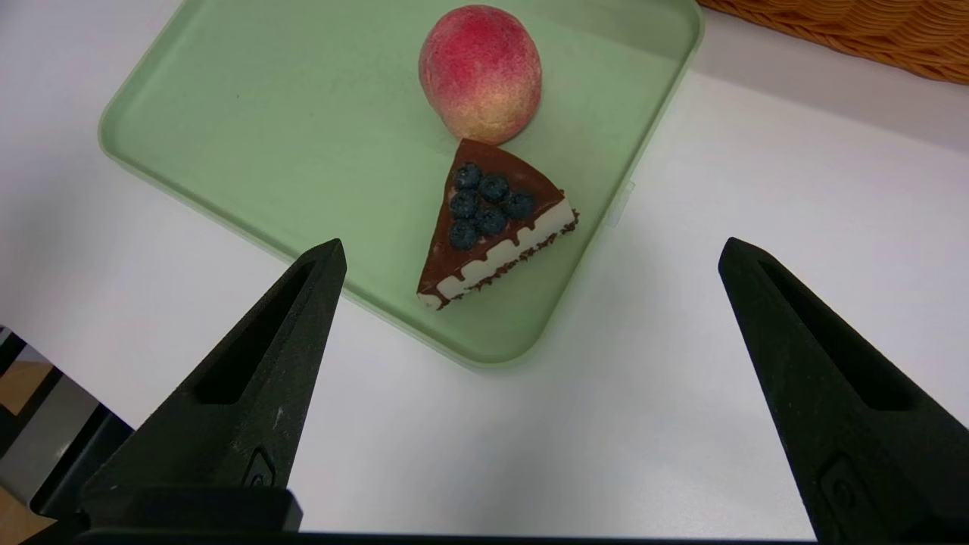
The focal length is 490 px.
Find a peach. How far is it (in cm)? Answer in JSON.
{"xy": [479, 66], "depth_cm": 25.5}
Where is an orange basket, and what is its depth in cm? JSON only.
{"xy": [903, 32], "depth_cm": 25.3}
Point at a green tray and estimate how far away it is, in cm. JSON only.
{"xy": [270, 118], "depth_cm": 35.5}
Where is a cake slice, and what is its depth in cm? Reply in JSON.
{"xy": [506, 213], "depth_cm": 25.2}
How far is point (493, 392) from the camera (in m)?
0.277
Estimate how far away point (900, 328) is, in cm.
24.9
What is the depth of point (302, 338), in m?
0.092
